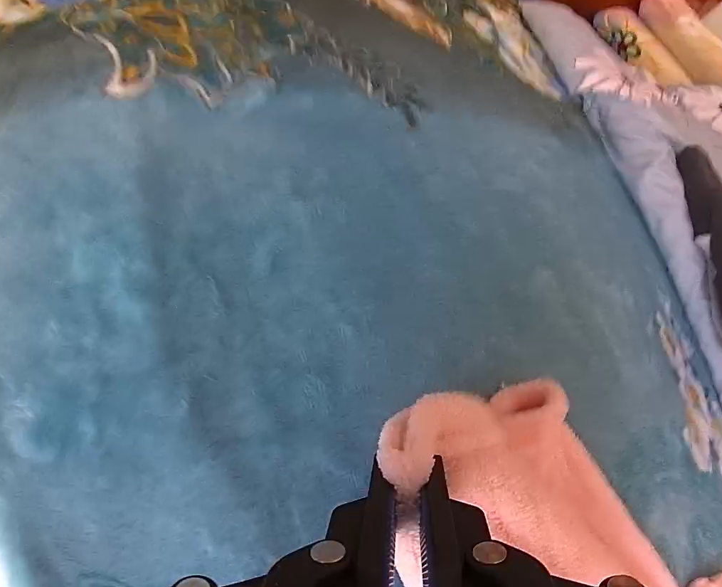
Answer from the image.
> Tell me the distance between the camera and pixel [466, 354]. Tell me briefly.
Close to 7.6 in.
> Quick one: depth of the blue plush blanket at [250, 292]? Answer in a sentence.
The depth is 6.1 in.
